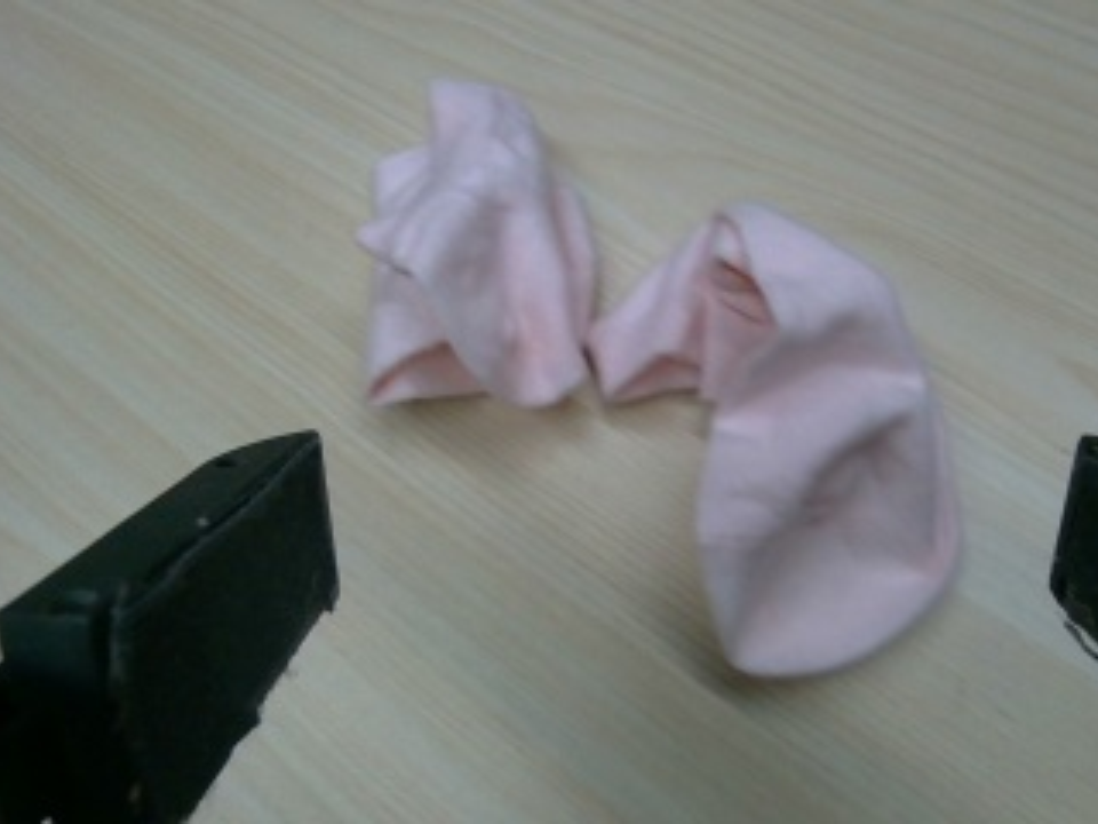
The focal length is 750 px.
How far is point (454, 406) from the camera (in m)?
0.19
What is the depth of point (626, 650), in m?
0.17
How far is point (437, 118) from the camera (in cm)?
18.9
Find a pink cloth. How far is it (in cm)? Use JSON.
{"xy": [832, 533], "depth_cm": 17.1}
